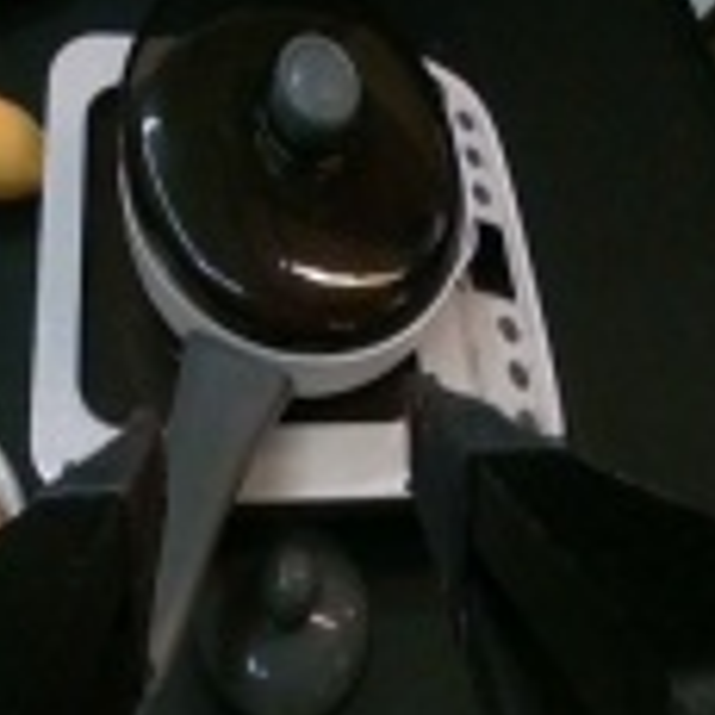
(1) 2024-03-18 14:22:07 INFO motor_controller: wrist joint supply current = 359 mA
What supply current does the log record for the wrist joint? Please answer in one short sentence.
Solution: The recorded supply current is 359 mA.
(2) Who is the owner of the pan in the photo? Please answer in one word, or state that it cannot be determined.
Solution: Unknown
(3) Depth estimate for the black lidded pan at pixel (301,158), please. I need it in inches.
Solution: 11.3 in
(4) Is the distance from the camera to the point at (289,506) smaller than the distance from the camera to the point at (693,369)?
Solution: yes
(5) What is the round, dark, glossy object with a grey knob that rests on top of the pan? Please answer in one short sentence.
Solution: It is the lid of the pan.
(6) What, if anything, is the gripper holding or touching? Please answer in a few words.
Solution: Nothing that is clearly visible.
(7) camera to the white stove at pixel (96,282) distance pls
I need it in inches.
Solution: 12.4 in
